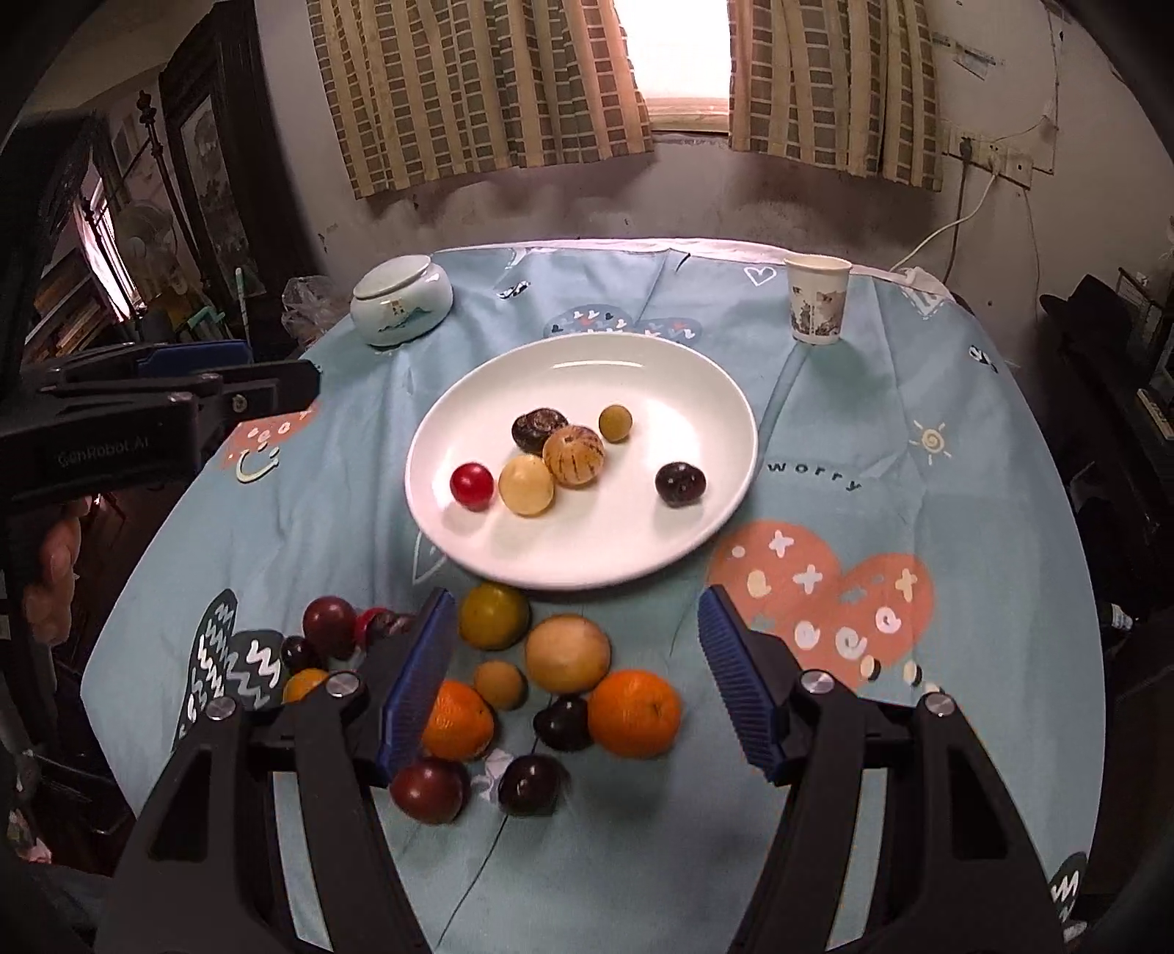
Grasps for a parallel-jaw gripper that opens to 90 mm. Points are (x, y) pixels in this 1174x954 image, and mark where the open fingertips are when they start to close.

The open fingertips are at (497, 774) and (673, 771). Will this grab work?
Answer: Yes

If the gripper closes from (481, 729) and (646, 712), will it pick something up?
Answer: No

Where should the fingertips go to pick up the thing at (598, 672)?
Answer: [[522, 715], [693, 730]]

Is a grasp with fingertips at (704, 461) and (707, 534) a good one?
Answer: No

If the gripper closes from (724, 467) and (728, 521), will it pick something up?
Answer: No

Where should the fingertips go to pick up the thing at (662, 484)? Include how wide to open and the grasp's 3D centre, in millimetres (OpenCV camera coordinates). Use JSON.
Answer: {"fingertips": [[676, 528], [684, 456]], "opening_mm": 59, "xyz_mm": [65, 8, 292]}

